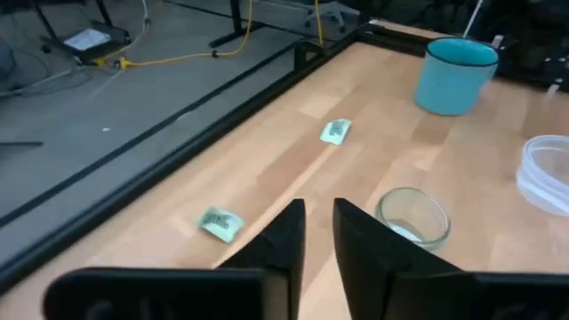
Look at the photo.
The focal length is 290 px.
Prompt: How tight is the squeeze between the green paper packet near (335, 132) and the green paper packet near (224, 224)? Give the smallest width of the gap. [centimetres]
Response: 18.4 centimetres

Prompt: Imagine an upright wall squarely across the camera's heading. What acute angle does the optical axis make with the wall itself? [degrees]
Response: 46 degrees

